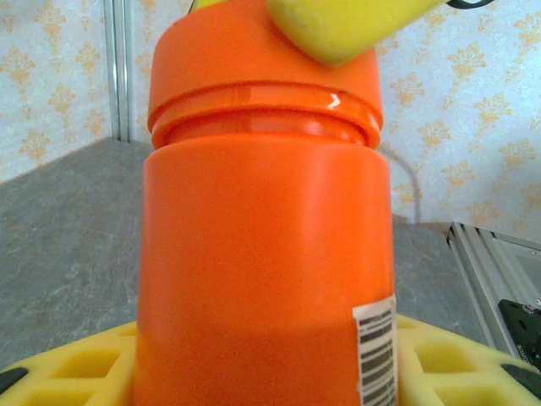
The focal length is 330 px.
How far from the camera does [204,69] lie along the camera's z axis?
56 millimetres

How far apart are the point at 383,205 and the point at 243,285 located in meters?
0.03

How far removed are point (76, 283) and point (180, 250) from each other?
0.38 metres

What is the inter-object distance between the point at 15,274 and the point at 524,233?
2.701 ft

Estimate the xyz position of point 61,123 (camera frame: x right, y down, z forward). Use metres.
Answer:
(-0.368, -0.145, 0.591)

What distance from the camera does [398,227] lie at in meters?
0.61

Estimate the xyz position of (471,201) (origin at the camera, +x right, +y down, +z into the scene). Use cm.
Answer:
(39.4, -0.4, 63.5)

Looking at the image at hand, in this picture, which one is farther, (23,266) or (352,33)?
(23,266)

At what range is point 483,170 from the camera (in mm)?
604

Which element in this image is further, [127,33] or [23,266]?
[127,33]

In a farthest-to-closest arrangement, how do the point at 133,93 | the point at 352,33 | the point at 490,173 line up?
the point at 133,93 > the point at 490,173 > the point at 352,33

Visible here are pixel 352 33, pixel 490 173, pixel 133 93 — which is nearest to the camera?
pixel 352 33

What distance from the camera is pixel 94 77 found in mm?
639

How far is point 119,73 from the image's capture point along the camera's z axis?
672 mm

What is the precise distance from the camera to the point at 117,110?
70.9 centimetres

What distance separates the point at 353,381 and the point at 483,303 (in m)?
0.53

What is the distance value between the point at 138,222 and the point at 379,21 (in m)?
0.48

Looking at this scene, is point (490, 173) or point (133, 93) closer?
point (490, 173)

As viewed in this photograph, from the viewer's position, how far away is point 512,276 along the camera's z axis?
533 mm

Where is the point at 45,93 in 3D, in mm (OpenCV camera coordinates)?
(-366, -182, 545)

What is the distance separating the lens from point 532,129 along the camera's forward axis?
1.817 ft

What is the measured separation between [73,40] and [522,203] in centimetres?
85.9

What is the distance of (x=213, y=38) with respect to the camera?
0.182 ft
